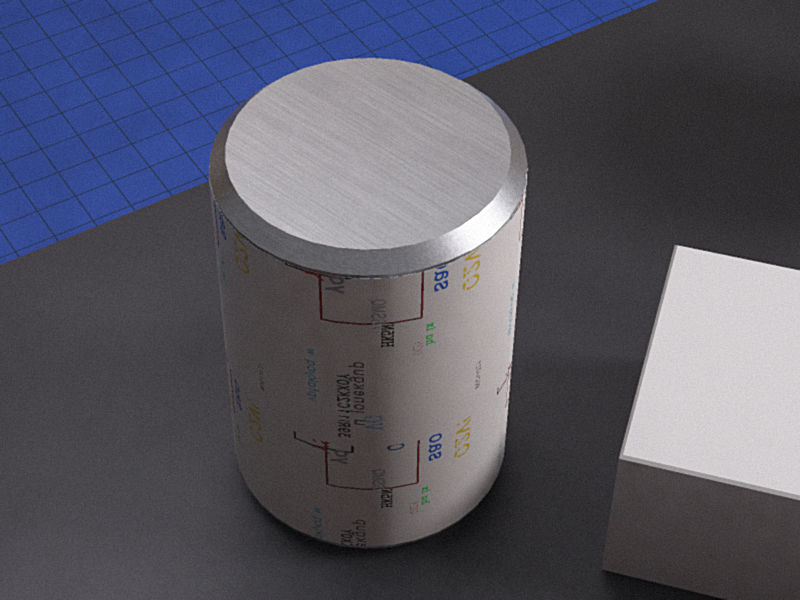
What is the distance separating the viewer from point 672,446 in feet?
1.394

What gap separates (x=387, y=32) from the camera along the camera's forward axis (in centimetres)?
174.2

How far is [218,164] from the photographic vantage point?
40.4 cm

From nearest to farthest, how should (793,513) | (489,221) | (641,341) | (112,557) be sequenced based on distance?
(489,221) < (793,513) < (112,557) < (641,341)

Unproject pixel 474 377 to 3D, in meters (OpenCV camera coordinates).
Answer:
(0.018, 0.019, 0.423)

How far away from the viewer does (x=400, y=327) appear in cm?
39.6

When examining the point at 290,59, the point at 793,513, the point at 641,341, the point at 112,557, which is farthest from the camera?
the point at 290,59

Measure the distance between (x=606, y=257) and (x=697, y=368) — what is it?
0.328ft

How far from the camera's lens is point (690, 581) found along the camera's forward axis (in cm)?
45.0

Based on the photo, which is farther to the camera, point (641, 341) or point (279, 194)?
point (641, 341)

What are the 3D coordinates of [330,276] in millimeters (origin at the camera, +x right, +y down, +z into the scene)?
(-15, -5, 384)

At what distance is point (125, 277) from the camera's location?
1.736ft

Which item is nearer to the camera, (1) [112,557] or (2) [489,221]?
(2) [489,221]

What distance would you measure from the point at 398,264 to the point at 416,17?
140.3 centimetres

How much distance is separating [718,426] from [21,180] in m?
1.243

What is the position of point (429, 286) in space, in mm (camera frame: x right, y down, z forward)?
(7, -3, 389)

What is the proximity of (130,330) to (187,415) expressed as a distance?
37 mm

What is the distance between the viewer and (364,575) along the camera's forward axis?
1.496 feet

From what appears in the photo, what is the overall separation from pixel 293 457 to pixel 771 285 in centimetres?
13.4

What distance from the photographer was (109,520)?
0.467 metres

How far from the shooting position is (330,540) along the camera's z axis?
45.7cm

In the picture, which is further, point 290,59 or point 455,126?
point 290,59

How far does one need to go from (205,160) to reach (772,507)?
123.4cm
